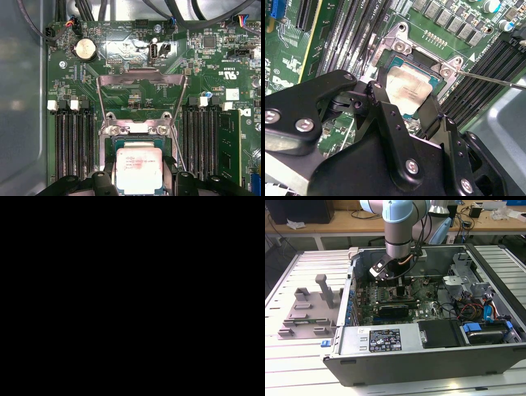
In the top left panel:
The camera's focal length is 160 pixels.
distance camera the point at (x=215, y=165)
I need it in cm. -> 15.6
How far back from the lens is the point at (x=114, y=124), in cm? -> 15.5
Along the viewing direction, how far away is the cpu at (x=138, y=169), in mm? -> 150
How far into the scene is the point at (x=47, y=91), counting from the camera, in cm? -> 16.1
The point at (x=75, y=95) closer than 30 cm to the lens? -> yes
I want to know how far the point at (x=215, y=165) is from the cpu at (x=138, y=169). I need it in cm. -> 7.6
